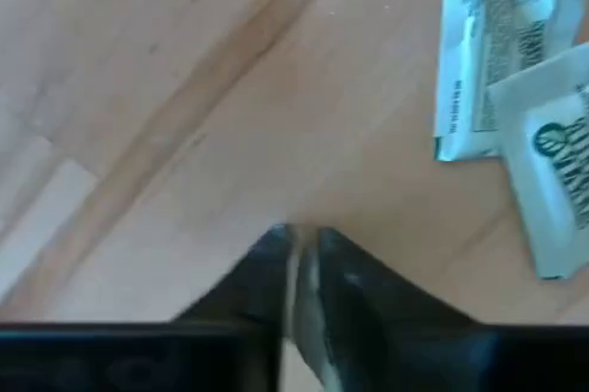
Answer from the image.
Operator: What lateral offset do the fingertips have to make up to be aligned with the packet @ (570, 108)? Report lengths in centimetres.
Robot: right by 6.0 centimeters
